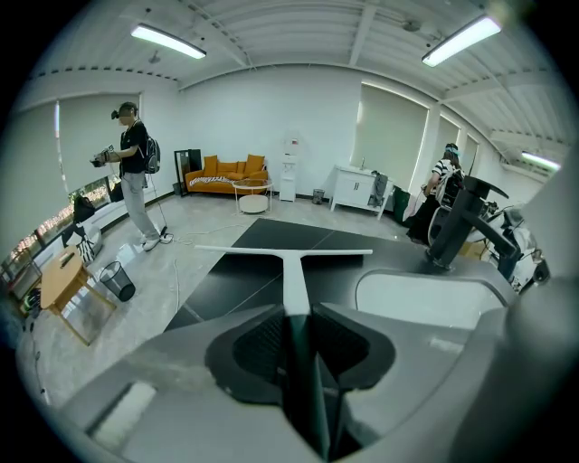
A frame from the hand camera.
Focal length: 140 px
the spot at pixel column 227, row 183 depth from viewpoint	2.17 m
distance camera to the spot at pixel column 242, row 170	2.40 m
shallower of the spot at pixel column 180, row 237 and the spot at pixel column 187, row 162	the spot at pixel column 180, row 237
far object the spot at pixel column 184, row 240 vs the spot at pixel column 234, row 134	the spot at pixel column 234, row 134
range to the spot at pixel column 380, row 166	2.17 m
